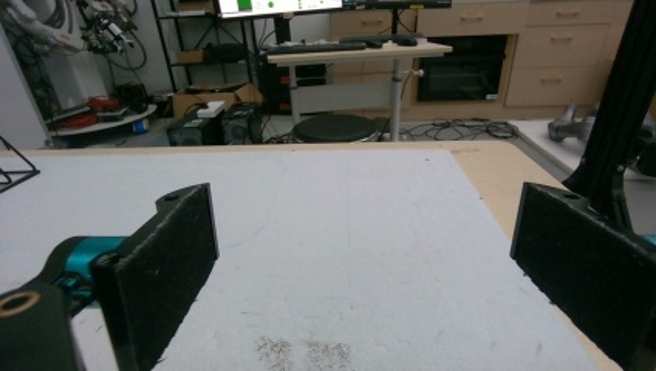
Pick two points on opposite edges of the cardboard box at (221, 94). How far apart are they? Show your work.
Physical span ≈ 63.9 cm
Opposite edges: (173, 104), (255, 88)
Span in the image = sqrt((255 - 173)^2 + (104 - 88)^2) = 84 px
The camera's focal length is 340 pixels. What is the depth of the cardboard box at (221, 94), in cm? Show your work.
Depth = focal length * physical span / span in the image = 340 * 63.9 / 84 = 258.6 cm
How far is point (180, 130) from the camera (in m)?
1.554
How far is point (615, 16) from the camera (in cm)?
219.3
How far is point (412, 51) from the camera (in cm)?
144.9
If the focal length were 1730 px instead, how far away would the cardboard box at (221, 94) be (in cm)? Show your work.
Depth = focal length * physical span / span in the image = 1730 * 63.9 / 84 = 1316.0 cm
